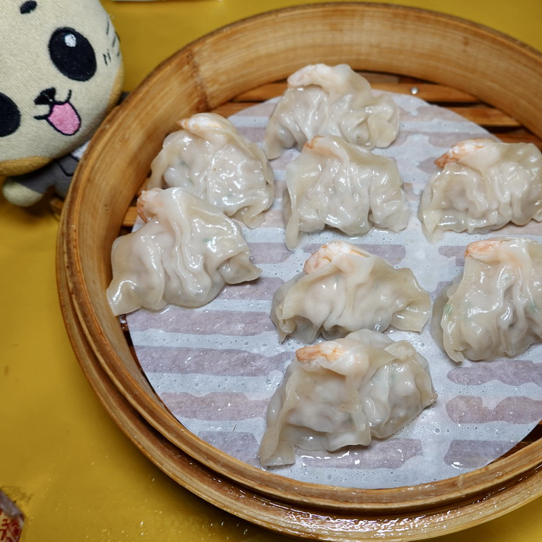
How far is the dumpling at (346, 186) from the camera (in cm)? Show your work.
Opposite edges: (283, 201), (408, 201)
Actual size ≈ 5.6 cm
Size in pixels = 408 − 283 = 125 px
Focal length ≈ 540 px
Distance = focal length × actual size / size in pixels = 540 × 5.6 / 125 = 24.2 cm
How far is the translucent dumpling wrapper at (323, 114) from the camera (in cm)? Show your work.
Opposite edges: (266, 128), (399, 115)
Actual size ≈ 6.5 cm
Size in pixels = √((399 − 266)² + (128 − 115)²) = 134 px
Distance = focal length × actual size / size in pixels = 540 × 6.5 / 134 = 26.2 cm
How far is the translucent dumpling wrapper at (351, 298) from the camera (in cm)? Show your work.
Opposite edges: (270, 311), (429, 296)
Actual size ≈ 6.5 cm
Size in pixels = √((429 − 270)² + (311 − 296)²) = 160 px
Distance = focal length × actual size / size in pixels = 540 × 6.5 / 160 = 21.9 cm
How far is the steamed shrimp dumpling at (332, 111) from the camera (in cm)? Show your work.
Opposite edges: (266, 128), (399, 115)
Actual size ≈ 6.5 cm
Size in pixels = √((399 − 266)² + (128 − 115)²) = 134 px
Distance = focal length × actual size / size in pixels = 540 × 6.5 / 134 = 26.2 cm
